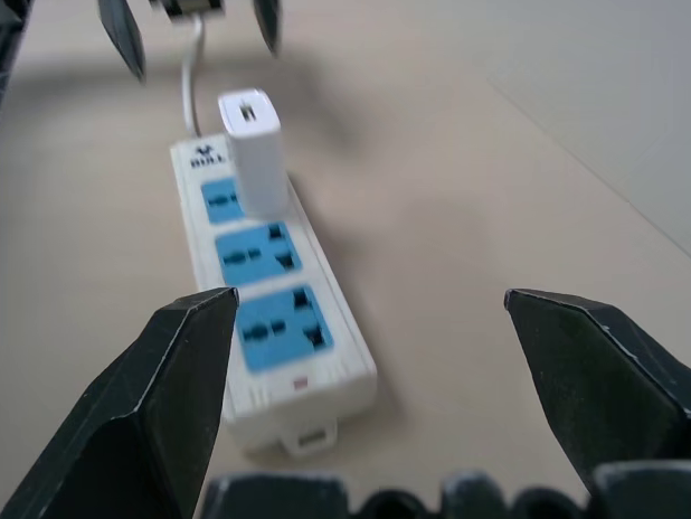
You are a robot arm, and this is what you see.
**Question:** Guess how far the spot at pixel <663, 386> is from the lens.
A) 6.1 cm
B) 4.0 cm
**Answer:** A

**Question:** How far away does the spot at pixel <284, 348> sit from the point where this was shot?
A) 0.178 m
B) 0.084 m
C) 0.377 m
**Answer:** A

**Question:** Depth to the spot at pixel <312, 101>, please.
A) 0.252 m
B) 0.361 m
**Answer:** B

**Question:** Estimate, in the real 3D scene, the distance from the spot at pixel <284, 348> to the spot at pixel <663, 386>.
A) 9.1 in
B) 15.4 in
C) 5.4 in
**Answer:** C

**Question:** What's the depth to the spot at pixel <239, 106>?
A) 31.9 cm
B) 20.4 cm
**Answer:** B

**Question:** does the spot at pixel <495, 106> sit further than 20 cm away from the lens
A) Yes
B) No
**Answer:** A

